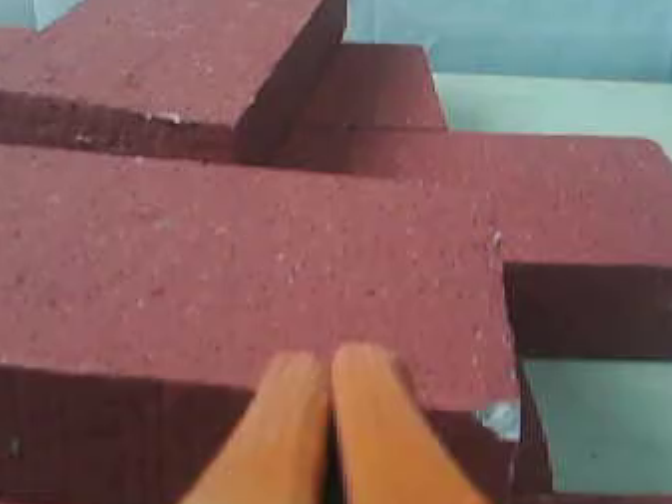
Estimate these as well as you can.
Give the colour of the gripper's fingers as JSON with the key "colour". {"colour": "orange"}
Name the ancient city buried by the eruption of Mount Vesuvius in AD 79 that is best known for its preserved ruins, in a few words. Pompeii
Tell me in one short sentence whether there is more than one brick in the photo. Yes, there is more than one brick.
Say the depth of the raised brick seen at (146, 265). roughly 30.4 centimetres
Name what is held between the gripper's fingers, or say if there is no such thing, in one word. Nothing
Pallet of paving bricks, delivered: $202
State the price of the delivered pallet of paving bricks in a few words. $202
